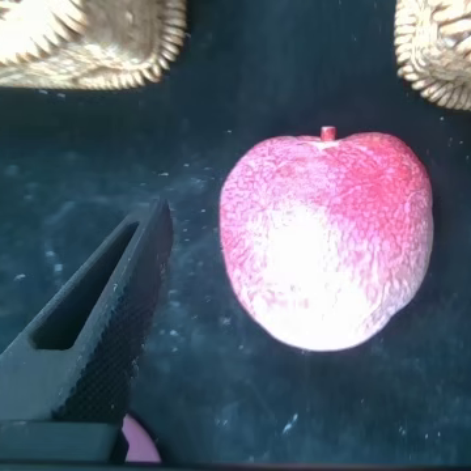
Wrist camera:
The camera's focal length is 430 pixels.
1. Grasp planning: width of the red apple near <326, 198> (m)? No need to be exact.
Width-wise, the red apple near <326, 198> comes in at 0.06 m.
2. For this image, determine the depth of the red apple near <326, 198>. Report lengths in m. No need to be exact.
Measured from the camera, the red apple near <326, 198> is 0.11 m away.
